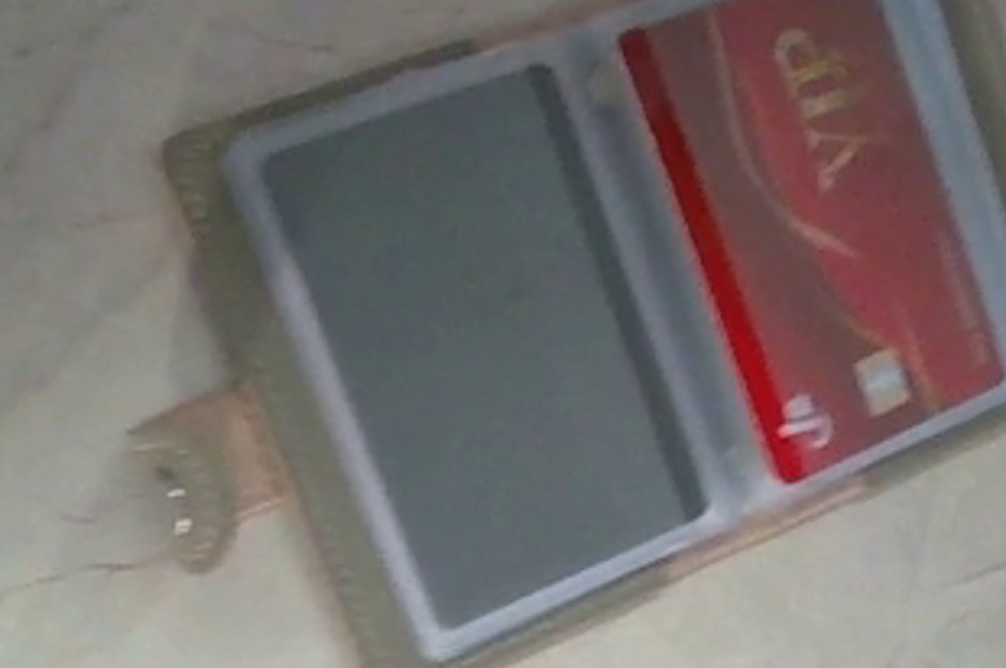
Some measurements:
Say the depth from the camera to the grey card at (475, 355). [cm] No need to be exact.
I'd estimate 22 centimetres.
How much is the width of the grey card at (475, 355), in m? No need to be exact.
Probably around 0.05 metres.
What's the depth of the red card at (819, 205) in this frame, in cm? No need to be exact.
I'd estimate 23 centimetres.
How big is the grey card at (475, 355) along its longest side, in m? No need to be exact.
Best guess, 0.09 metres.
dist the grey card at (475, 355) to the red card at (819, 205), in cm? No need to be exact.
The distance is about 7 centimetres.
